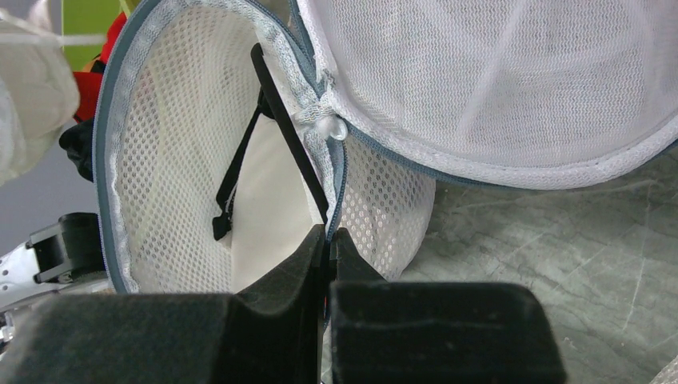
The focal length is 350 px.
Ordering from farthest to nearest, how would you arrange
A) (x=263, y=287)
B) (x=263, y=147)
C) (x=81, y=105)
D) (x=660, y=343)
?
(x=81, y=105), (x=263, y=147), (x=660, y=343), (x=263, y=287)

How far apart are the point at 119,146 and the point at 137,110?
21 mm

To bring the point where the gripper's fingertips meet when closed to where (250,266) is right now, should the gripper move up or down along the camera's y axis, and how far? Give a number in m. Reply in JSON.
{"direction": "down", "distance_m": 0.034}

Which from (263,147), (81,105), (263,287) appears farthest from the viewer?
(81,105)

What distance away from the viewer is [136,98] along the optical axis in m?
0.177

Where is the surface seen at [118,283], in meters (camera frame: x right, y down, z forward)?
(-0.122, 0.050, 0.185)

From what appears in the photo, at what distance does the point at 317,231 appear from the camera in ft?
0.438

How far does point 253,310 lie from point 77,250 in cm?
51.8

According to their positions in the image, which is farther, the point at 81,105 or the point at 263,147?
the point at 81,105

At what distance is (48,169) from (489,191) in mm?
795

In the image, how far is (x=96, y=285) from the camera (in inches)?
18.16

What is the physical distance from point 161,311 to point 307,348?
0.130 ft

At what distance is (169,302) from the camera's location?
0.109 ft

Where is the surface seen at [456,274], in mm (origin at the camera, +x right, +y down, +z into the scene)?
(67, 51, 210)

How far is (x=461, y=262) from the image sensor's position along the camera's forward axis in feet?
0.678

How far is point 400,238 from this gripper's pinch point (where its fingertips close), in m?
0.048

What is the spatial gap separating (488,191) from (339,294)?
0.174 m

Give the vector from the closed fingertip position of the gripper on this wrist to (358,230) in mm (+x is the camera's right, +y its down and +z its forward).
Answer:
(12, -1, 7)

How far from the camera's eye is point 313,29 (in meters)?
0.113

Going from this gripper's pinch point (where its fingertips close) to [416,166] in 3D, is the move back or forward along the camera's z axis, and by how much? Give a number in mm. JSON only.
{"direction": "back", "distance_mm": 30}

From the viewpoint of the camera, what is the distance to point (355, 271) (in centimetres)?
9.1

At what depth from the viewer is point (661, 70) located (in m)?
0.112

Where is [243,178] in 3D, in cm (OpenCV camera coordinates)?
(-7.1, -0.8, 24.2)

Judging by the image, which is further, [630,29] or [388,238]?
[388,238]

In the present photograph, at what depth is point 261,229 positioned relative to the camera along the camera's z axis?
0.245 metres

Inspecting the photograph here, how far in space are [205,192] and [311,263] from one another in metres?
0.153

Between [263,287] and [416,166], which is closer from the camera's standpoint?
[263,287]
